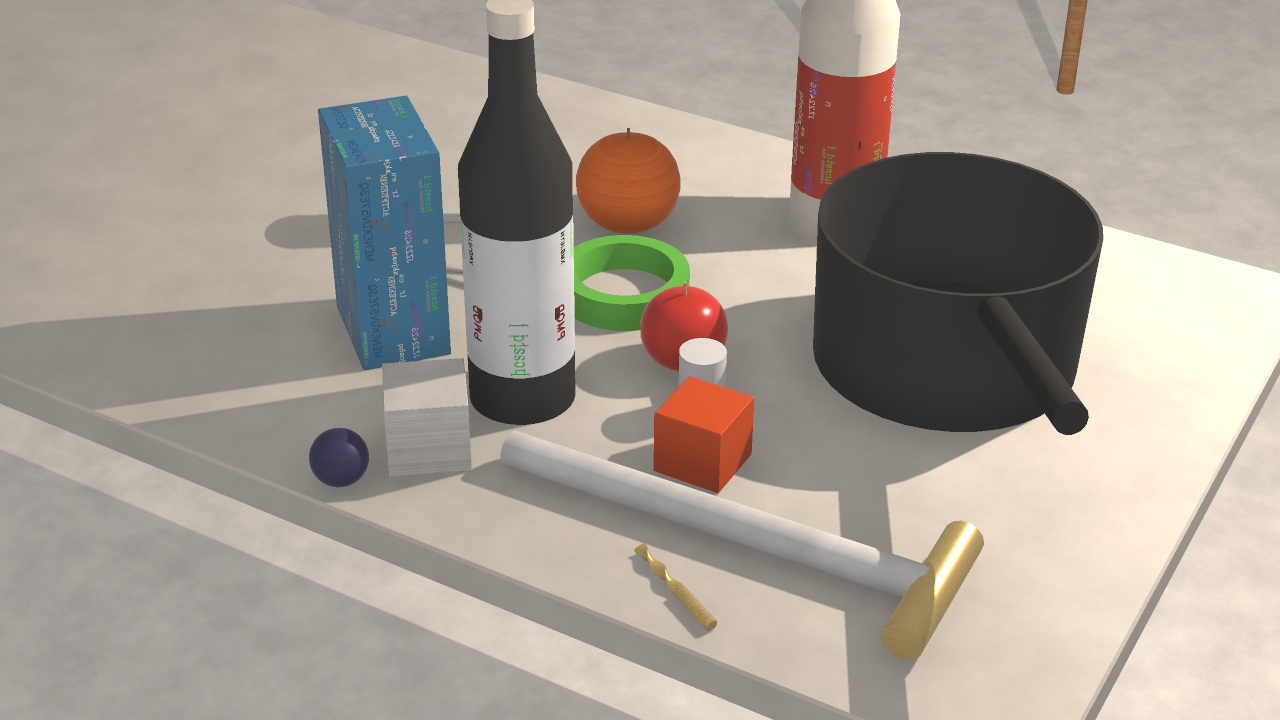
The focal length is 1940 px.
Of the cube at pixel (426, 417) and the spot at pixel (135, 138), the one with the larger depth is the spot at pixel (135, 138).
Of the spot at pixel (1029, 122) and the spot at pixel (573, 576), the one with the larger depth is the spot at pixel (1029, 122).
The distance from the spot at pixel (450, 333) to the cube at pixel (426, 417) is 0.6 ft.
